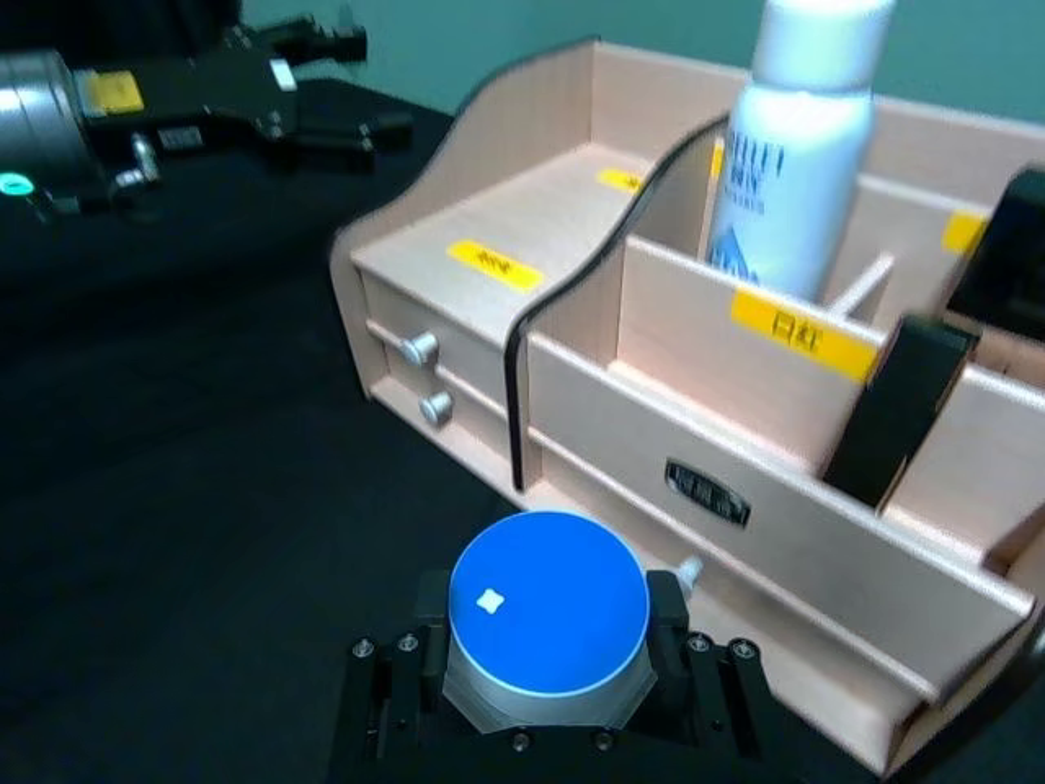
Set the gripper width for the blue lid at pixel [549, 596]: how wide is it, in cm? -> 4.2 cm
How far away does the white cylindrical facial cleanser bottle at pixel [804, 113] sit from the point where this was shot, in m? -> 0.189 m
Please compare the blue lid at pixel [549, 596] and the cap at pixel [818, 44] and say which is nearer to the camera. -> The blue lid
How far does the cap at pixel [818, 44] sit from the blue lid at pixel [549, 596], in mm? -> 166 mm
